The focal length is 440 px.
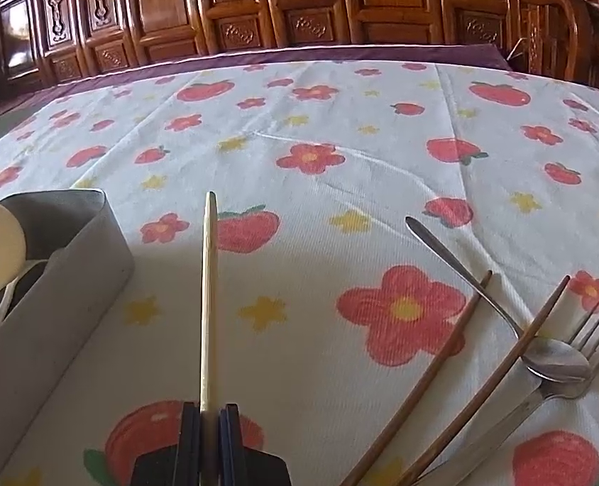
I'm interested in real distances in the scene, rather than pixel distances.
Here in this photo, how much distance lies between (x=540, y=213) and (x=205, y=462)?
0.285 m

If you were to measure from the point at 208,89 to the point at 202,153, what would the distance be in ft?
0.703

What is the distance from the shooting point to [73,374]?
20.6cm

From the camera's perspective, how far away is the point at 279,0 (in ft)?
3.781

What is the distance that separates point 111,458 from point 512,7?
1.272 meters

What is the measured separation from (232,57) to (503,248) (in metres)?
1.083

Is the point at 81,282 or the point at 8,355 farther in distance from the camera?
the point at 81,282

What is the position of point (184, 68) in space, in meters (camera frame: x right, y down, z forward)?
(-0.300, -0.506, 1.148)

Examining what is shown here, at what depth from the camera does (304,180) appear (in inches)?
13.30

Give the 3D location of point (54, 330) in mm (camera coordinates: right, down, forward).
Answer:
(-127, 44, 199)

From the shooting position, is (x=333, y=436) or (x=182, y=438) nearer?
(x=182, y=438)

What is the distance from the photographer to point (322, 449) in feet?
0.548

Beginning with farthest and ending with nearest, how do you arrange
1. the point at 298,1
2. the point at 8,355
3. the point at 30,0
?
the point at 30,0 > the point at 298,1 > the point at 8,355

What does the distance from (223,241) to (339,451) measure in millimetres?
163

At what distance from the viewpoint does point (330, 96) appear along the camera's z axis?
48.4 cm

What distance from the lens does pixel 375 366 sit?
199 millimetres

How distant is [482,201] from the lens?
29.8cm

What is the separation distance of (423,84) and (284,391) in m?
0.436

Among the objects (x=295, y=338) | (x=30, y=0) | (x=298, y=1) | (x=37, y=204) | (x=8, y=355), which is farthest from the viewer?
(x=30, y=0)

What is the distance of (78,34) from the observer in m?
1.337

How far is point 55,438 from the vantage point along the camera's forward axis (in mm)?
174

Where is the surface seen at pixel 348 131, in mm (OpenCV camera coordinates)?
(48, -105, 403)

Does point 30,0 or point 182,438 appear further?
point 30,0
